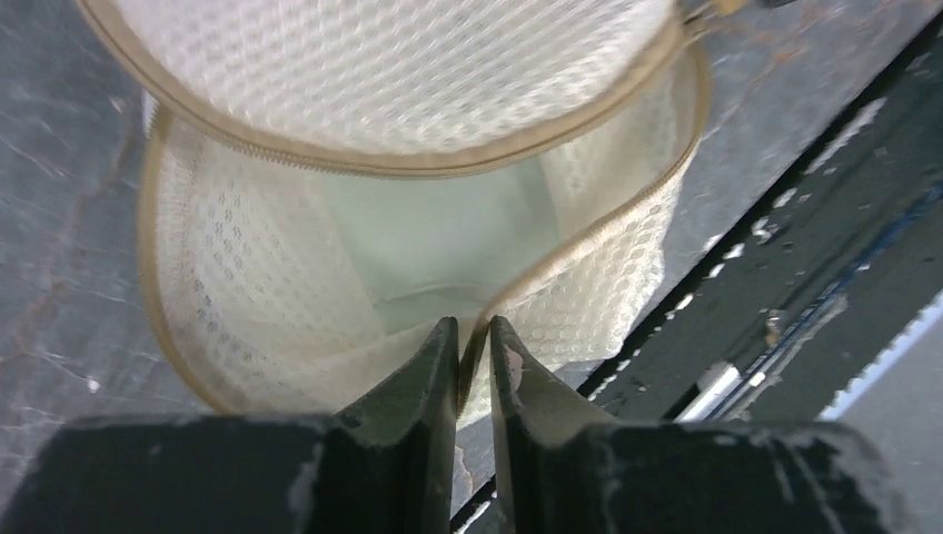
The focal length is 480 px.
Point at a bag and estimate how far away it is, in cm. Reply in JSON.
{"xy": [420, 155], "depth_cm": 11.0}
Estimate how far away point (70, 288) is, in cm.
17.3
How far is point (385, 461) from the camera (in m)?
0.04
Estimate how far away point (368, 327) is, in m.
0.18
